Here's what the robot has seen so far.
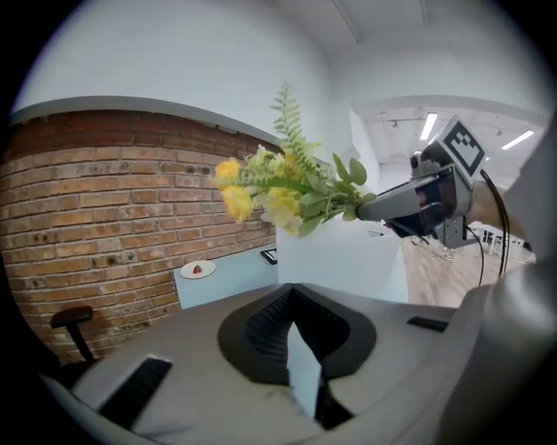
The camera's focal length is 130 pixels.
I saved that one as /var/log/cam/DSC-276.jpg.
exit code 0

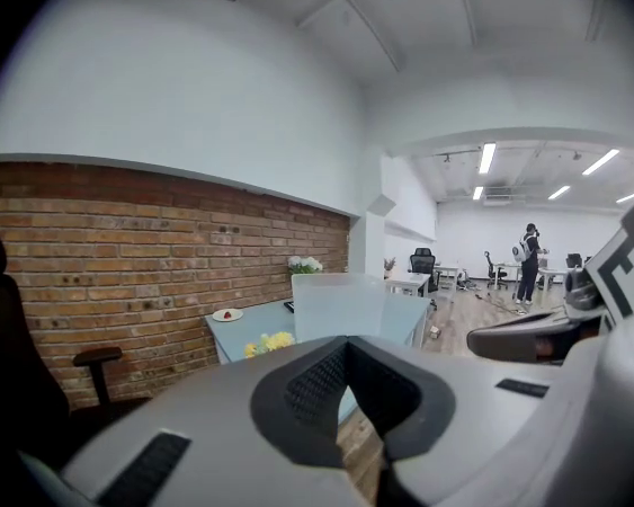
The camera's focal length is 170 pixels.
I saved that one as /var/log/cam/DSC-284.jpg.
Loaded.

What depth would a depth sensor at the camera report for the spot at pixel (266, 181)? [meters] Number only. 0.861
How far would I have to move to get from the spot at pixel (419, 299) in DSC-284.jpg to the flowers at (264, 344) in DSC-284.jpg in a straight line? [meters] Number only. 1.093
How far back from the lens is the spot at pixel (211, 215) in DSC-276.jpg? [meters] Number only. 0.586
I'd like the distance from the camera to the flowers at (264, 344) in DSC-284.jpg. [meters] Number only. 0.474
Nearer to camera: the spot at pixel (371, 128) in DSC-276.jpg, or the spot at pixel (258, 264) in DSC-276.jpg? spot at pixel (258, 264) in DSC-276.jpg
